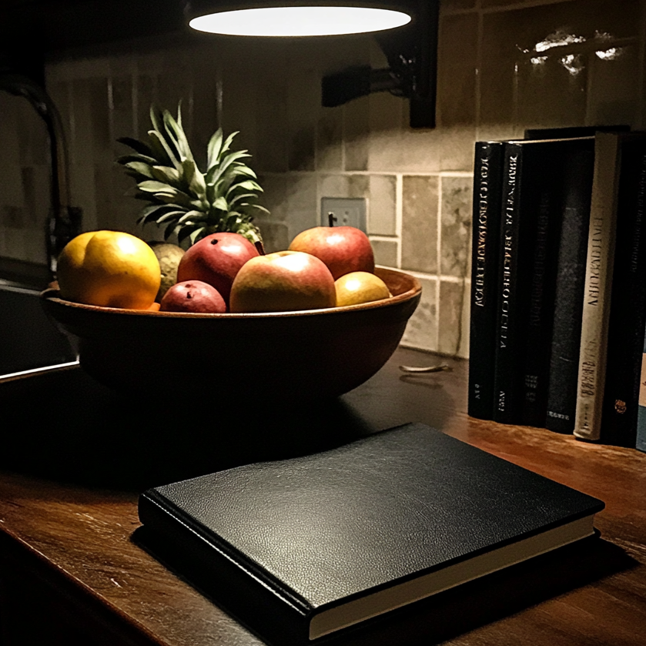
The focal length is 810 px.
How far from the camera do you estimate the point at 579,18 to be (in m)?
0.98

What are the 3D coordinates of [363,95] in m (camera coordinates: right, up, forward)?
(0.06, 0.35, 1.25)

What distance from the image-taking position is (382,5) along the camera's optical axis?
0.87 m

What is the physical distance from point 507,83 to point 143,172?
0.50 m

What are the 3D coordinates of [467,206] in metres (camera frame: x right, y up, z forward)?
(0.21, 0.17, 1.14)

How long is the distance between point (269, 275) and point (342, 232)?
0.20 m

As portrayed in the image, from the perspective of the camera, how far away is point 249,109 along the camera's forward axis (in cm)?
144

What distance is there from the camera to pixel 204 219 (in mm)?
1103

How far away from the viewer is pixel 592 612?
1.74ft

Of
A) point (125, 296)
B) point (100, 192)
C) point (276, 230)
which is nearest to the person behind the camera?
point (125, 296)

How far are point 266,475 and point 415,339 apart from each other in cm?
62

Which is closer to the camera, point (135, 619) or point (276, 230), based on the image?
point (135, 619)

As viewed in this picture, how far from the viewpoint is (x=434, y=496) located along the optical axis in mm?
631

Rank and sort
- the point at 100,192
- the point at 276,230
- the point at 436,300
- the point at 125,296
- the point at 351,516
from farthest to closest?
1. the point at 100,192
2. the point at 276,230
3. the point at 436,300
4. the point at 125,296
5. the point at 351,516

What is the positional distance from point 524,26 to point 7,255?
61.9 inches

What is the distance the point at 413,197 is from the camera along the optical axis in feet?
3.97

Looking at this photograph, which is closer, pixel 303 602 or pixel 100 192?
pixel 303 602

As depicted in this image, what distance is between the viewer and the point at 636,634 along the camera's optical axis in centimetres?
50

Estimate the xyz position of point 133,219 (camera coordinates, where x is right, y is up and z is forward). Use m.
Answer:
(-0.41, 0.22, 1.74)

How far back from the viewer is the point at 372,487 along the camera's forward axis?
2.13 feet

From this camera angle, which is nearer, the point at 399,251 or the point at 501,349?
the point at 501,349

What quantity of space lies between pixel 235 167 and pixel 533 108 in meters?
0.41

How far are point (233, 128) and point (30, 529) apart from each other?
978 mm
